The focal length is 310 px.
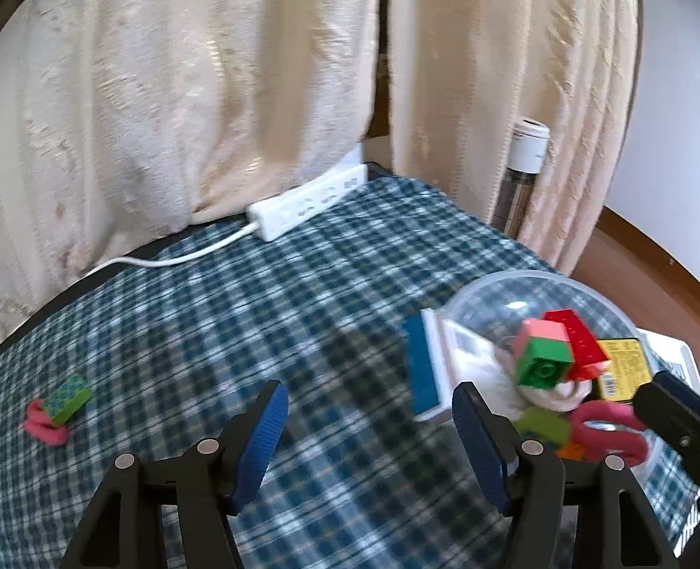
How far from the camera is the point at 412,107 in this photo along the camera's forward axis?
467 millimetres

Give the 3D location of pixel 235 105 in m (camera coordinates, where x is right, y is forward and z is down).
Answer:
(-0.156, 0.340, -0.241)

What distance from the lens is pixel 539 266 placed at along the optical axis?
31.2 centimetres

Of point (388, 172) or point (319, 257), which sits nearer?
point (319, 257)

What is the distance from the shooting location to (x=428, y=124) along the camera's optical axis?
48.5cm

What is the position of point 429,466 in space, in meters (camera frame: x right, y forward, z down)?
(0.051, 0.172, 0.120)

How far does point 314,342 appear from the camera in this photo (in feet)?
0.830

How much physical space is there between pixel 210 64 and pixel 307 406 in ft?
1.247

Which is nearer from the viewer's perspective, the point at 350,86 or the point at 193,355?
the point at 193,355

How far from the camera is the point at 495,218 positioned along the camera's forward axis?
0.623 meters

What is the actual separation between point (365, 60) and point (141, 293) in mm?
390

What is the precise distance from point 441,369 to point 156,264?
35.3cm

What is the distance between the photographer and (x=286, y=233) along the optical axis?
378 millimetres

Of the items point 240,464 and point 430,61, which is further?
point 430,61

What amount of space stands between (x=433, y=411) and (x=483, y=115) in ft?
1.545

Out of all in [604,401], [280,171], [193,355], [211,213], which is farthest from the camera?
[211,213]

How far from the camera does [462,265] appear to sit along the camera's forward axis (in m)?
0.318

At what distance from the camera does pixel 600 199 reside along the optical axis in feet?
3.216

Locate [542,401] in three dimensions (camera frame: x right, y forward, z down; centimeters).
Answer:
(13.1, 16.9, 7.9)

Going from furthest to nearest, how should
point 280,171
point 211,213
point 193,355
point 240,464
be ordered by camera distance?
1. point 211,213
2. point 280,171
3. point 193,355
4. point 240,464

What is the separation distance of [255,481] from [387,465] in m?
0.129

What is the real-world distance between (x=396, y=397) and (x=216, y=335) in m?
0.170

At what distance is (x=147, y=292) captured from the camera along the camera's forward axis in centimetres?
31.2
